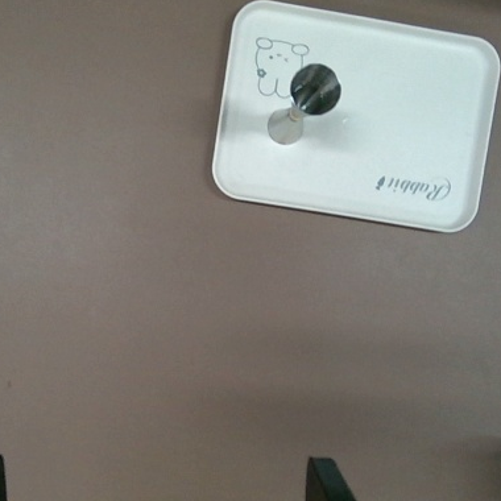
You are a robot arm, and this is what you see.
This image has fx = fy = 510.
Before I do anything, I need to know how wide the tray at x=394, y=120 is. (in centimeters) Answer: 31.2
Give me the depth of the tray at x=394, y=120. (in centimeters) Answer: 57.9
